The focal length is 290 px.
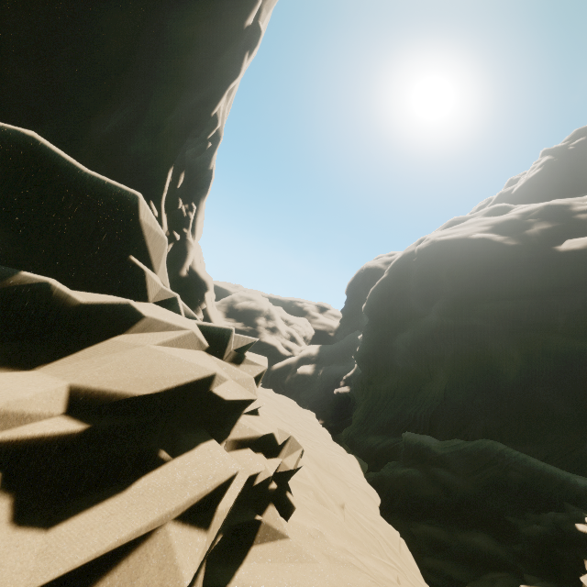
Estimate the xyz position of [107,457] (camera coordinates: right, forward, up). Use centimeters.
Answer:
(-114, 180, -101)

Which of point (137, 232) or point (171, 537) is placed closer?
point (171, 537)

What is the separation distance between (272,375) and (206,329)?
258ft

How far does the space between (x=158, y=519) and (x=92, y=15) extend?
13.4m

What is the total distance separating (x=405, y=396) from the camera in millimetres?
33844

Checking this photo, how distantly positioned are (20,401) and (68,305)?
867 millimetres

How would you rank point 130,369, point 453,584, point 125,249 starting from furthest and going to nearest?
point 453,584
point 125,249
point 130,369

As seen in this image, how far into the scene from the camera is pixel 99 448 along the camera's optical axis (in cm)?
180

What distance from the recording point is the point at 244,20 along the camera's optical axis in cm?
1162

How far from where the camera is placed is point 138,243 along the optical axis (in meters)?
3.13

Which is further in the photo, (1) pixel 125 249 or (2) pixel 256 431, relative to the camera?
(2) pixel 256 431

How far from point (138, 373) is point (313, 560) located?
3.13 meters

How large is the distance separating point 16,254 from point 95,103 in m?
11.3

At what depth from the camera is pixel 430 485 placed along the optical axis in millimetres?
16734

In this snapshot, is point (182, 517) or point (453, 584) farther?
point (453, 584)

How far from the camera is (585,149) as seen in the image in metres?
46.9

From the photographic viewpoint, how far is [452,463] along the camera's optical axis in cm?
1808

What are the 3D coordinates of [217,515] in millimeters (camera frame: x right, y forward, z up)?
(-538, 2088, -1582)

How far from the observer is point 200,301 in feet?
85.3

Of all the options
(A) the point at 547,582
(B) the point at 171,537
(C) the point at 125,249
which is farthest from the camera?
(A) the point at 547,582

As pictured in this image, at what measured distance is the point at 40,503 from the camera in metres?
1.55

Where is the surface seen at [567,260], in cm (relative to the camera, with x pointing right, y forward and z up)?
(2196, 2355, 269)

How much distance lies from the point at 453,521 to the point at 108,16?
24.8 meters
